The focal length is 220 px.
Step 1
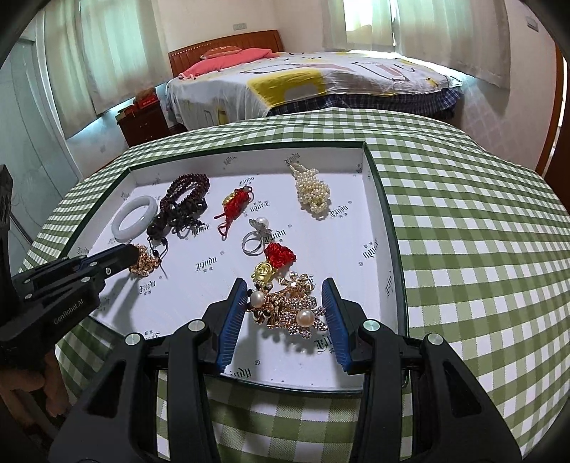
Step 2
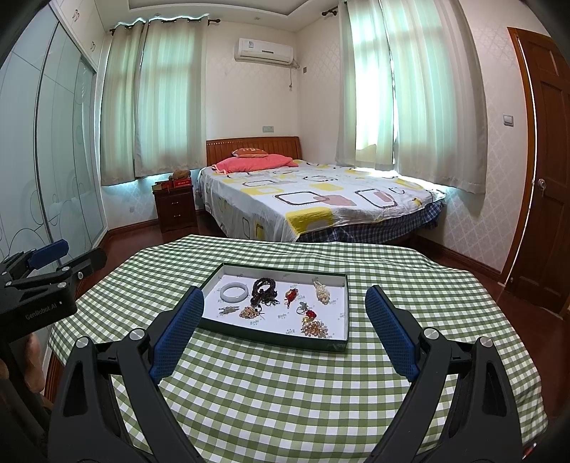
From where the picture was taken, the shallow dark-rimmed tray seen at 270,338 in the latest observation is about 35.5 cm away.
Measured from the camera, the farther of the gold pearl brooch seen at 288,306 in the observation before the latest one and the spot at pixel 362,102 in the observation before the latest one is the spot at pixel 362,102 in the observation before the latest one.
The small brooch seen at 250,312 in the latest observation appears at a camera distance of 43.9 cm.
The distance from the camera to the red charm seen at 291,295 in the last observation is 48.7 cm.
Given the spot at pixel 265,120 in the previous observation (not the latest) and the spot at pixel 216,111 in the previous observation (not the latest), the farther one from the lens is the spot at pixel 216,111 in the previous observation (not the latest).
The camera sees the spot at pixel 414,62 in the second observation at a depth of 121.2 cm.
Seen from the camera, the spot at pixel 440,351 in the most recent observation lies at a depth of 5.9 cm.
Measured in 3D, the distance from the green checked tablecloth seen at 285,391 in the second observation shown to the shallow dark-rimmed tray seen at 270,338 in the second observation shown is 10.5 cm.
